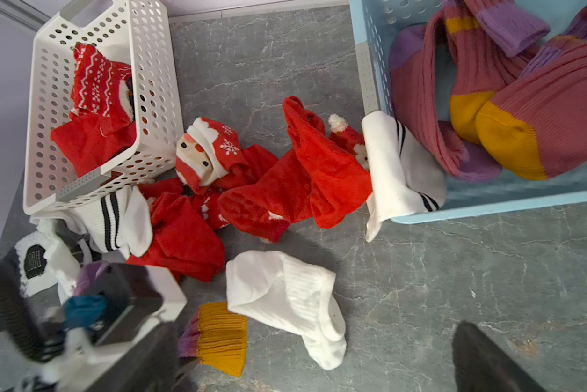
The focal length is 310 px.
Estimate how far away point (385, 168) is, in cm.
22.9
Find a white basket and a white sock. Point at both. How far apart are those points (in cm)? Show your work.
White basket: at (130, 30), depth ≈ 40.3 cm
White sock: at (277, 288), depth ≈ 29.5 cm
Difference in the image plane ≈ 33.5 cm
Depth difference = 40.3 − 29.5 = 10.8 cm
Total distance = √(difference in the image plane² + depth difference²) = √(33.5² + 10.8²) = 35.2 cm
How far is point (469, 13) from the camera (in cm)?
26.6
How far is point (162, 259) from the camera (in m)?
0.354
